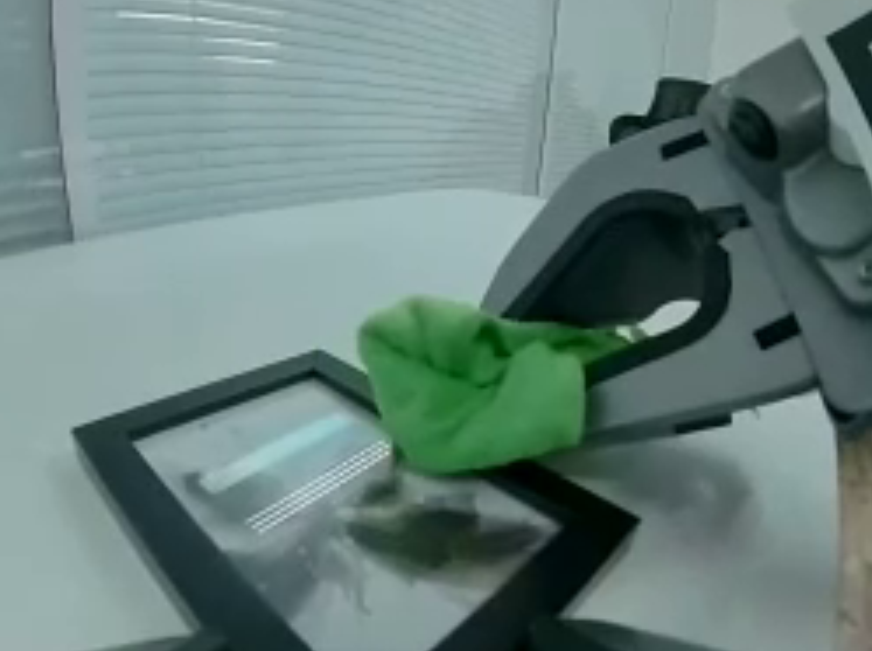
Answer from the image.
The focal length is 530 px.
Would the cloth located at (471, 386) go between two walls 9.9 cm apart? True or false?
True
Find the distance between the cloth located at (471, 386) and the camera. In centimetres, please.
Close to 15.8 cm.
